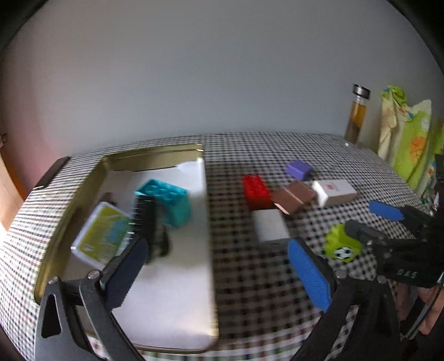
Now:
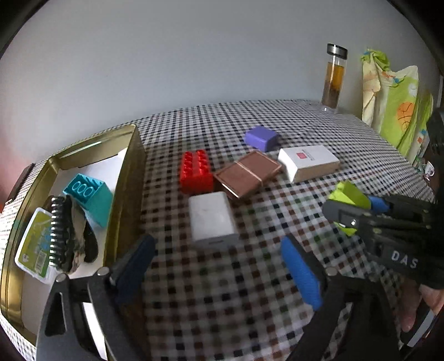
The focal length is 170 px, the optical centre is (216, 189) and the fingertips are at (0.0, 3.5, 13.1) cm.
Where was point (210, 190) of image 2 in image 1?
[268, 207]
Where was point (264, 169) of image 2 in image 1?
[304, 195]
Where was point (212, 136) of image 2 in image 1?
[259, 163]
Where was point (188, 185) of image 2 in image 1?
[253, 201]
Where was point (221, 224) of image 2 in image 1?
[279, 231]
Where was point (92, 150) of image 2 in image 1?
[150, 158]
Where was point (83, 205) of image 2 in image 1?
[164, 206]
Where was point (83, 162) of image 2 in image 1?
[139, 167]
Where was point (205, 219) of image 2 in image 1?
[269, 227]
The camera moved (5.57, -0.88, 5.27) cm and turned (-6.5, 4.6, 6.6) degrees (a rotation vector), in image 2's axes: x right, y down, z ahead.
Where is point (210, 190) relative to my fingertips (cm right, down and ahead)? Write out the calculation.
In image 1: (268, 207)
Lens distortion: small
With the camera's turn undone = (268, 207) rotated by (6.5, -4.6, -6.6) degrees = (254, 182)
Shift in x = 254 − 210 = 44 px
Pixels from centre = 254 − 216 = 38 px
Depth = (focal length × move right − pixels from centre × move ahead) ÷ shift = (170 × 5.57 − 38 × 5.27) ÷ 44 = (946.9 − 200.26) ÷ 44 = 746.64 ÷ 44 = 17.0 cm
Right of the camera = (x − centre x) × depth ÷ focal length = (210 − 216) × 17.0 ÷ 170 = -0.6 cm
Down from the camera = (y − centre y) × depth ÷ focal length = (190 − 189) × 17.0 ÷ 170 = 0.1 cm
Offset = (right, down, depth) − fingertips = (-0.6, 0.1, 17.0) − (0.0, 3.5, 13.1) = (-0.6, -3.4, 3.9) cm
Between the fingers? no
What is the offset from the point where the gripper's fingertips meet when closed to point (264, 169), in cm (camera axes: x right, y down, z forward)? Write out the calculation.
In image 1: (304, 195)
Lens distortion: too large to triangulate
Depth by eye ≈ 18.0 cm
Right of the camera = (x − centre x) × depth ÷ focal length = (264 − 216) × 18.0 ÷ 170 = 5.1 cm
Down from the camera = (y − centre y) × depth ÷ focal length = (169 − 189) × 18.0 ÷ 170 = -2.1 cm
Offset = (right, down, depth) − fingertips = (5.1, -2.1, 18.0) − (0.0, 3.5, 13.1) = (5.1, -5.6, 4.9) cm
Between the fingers? no
